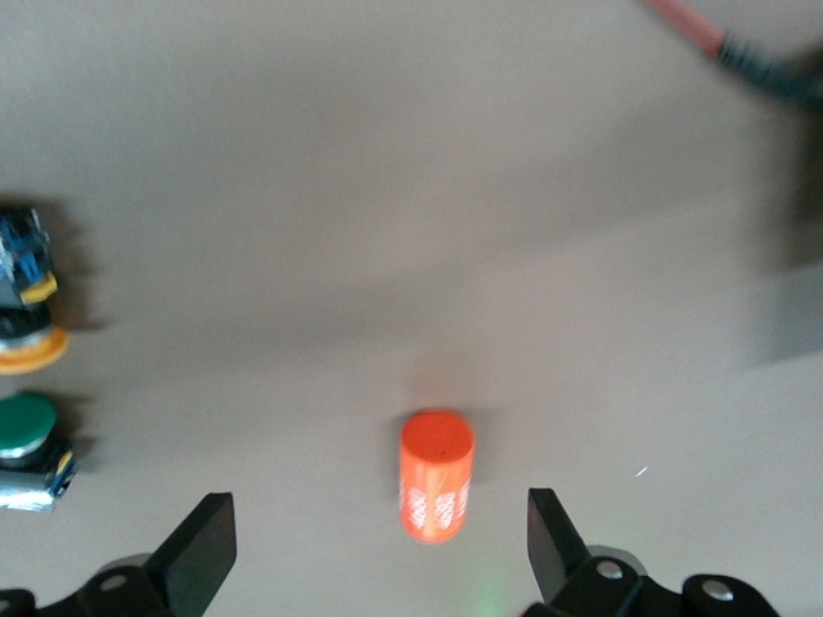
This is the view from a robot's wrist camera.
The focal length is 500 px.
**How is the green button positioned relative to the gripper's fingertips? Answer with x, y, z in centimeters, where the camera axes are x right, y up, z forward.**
[-22.0, 0.3, 12.8]

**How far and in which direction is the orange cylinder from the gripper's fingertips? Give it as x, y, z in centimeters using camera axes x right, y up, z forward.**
[2.2, -1.5, 13.9]

